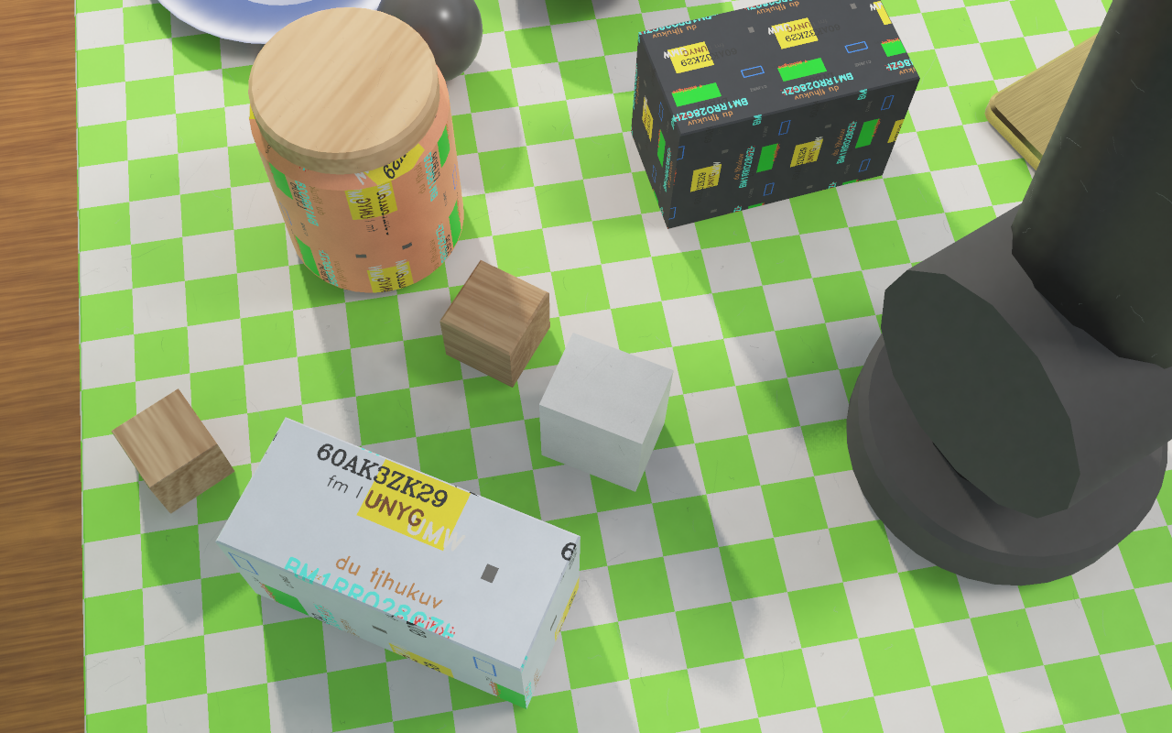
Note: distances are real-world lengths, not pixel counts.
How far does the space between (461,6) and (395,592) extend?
31.5 cm

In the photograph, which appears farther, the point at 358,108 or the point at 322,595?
the point at 358,108

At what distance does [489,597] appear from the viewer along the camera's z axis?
0.503m

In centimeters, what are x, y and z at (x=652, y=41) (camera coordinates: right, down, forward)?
(3.1, -15.4, 61.3)

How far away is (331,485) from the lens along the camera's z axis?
0.522 metres

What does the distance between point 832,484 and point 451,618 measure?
0.203 meters

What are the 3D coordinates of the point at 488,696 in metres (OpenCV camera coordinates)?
(-0.042, 0.143, 0.561)

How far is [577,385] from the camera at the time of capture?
0.561 meters

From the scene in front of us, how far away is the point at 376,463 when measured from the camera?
0.526m

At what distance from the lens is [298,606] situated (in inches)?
22.15

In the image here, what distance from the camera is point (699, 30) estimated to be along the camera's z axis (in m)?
0.616

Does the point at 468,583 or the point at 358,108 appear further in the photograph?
the point at 358,108

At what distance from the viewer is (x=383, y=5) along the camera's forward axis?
26.18 inches

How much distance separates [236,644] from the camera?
0.569 metres

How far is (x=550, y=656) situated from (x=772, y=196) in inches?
10.25

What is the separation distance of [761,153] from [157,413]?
0.307 metres

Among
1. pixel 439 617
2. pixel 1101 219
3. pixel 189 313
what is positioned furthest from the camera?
pixel 189 313
